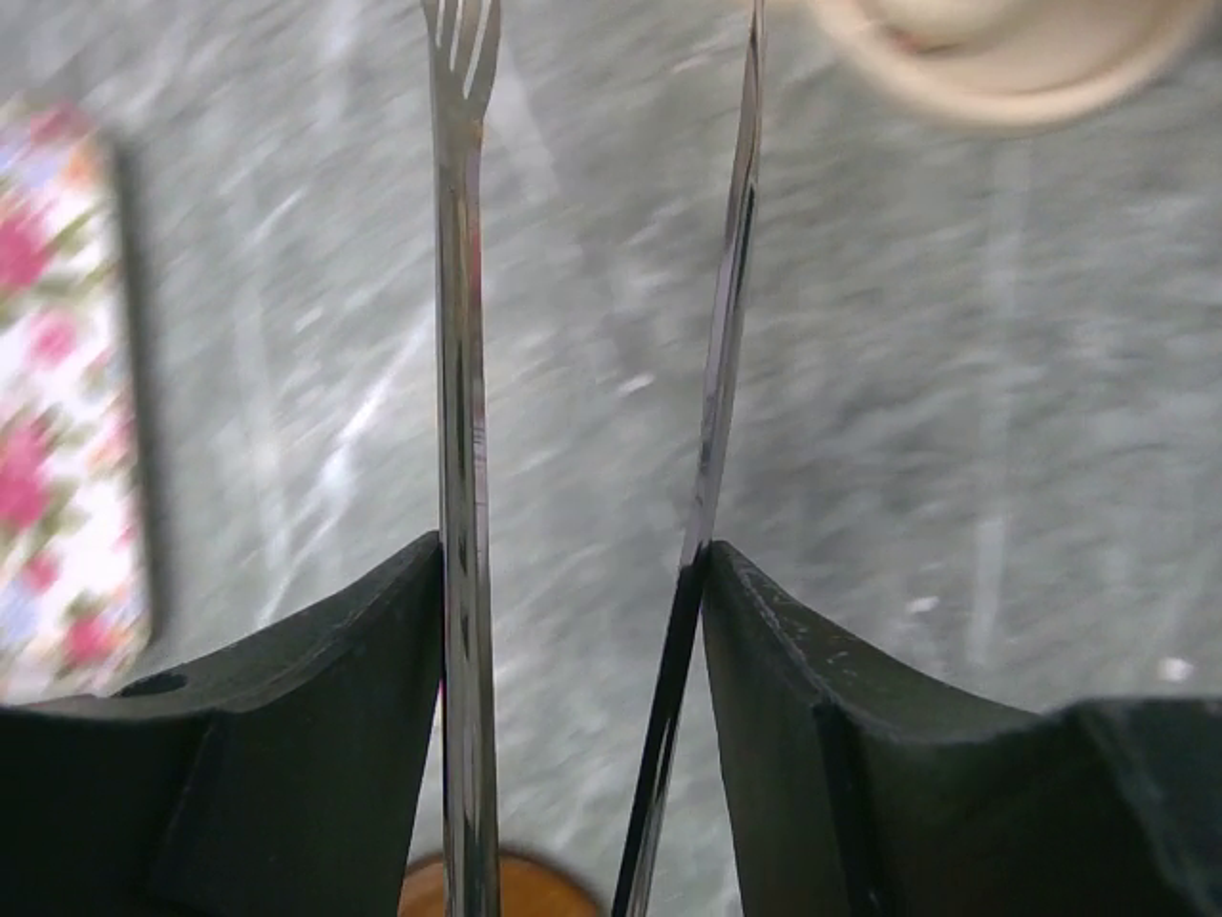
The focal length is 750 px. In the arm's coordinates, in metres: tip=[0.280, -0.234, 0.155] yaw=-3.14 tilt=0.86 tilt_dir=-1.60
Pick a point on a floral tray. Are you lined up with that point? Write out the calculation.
Floral tray: pixel (73, 606)
Going straight down, the gripper lands at: (581, 501)
Gap right in the image ≈ -0.197 m
Gap up in the image ≈ -0.044 m
Image right, in the arm's axes = (cos(yaw), sin(yaw)) = (cos(-3.14), sin(-3.14)) = (-1.000, -0.002)
Image up, in the arm's axes = (-sin(yaw), cos(yaw)) = (0.002, -1.000)
Move = gap right × image right + gap up × image up = -0.197 × (-1.000, -0.002) + (-0.044) × (0.002, -1.000) = (0.197, 0.044) m
Target = tip + move = (0.280, -0.234) + (0.197, 0.044) = (0.477, -0.190) m
Distance to move = √(0.197² + 0.044²) = 0.202 m
Lined up (within 0.02 m)? 0.202 ≥ 0.02, so no
